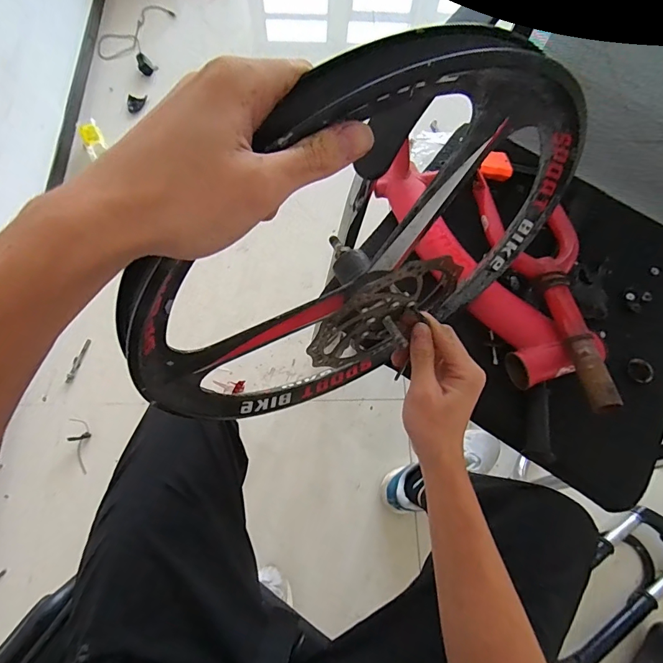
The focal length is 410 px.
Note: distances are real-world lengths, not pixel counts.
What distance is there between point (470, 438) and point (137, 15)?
1.633 metres

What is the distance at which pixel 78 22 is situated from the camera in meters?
1.241

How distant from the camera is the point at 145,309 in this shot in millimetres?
234

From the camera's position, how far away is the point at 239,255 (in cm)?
109.0

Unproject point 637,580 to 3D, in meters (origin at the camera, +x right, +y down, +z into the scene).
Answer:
(0.638, 0.519, 0.858)

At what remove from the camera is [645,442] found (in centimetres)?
52.9

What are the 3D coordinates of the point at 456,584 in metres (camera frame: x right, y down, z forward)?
(0.103, 0.210, 0.341)

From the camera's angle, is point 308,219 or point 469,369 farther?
point 308,219

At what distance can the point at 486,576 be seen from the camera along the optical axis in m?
0.329

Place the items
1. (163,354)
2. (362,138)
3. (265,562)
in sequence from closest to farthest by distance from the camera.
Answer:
(362,138) → (163,354) → (265,562)

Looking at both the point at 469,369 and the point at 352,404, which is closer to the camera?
the point at 469,369

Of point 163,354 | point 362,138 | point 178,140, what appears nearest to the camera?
point 178,140

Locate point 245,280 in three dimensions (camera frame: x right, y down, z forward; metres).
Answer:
(-0.230, -0.135, 1.097)

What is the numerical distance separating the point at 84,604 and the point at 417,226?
46.8 centimetres

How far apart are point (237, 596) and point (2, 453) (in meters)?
0.813

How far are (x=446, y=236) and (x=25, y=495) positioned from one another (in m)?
0.997

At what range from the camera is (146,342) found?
0.896 ft

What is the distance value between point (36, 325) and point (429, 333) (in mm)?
278

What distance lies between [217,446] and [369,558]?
568mm

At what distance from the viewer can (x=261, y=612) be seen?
0.411m

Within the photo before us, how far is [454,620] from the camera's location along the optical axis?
1.112 feet

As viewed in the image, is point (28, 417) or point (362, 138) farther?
point (28, 417)

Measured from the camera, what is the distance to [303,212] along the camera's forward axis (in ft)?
3.631
